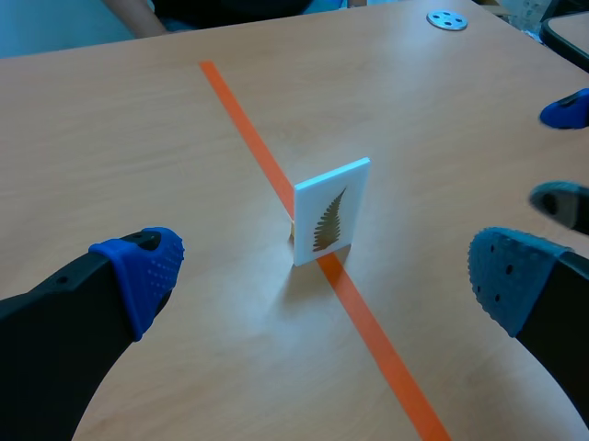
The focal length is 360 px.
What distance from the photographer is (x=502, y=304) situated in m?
0.09

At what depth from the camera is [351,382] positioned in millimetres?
279

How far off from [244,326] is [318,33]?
466 mm

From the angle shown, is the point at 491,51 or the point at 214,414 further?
the point at 491,51

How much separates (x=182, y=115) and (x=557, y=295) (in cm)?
43.0

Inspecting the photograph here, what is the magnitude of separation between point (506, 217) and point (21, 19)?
98.0cm

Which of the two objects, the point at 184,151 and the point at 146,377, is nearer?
the point at 146,377

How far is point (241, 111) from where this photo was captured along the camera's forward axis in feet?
1.45

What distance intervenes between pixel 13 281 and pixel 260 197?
0.23 metres

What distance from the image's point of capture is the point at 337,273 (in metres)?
0.33

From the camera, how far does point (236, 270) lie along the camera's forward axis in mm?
325

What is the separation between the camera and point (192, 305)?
304mm

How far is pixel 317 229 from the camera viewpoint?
29.7cm

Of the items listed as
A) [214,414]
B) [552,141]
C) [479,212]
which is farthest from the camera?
[552,141]

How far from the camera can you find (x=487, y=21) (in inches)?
24.17

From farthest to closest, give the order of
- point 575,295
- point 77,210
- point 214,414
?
point 77,210
point 214,414
point 575,295

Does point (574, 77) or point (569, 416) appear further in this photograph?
point (574, 77)

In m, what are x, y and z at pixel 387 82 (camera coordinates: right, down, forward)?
(0.125, -0.201, 0.498)

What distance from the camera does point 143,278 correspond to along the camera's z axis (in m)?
0.09

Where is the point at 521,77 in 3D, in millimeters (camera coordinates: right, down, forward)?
(330, -221, 528)

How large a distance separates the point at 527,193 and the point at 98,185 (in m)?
0.46

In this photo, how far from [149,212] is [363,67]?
357 mm

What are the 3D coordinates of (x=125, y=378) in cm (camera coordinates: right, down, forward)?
(-12.9, 11.3, 26.9)
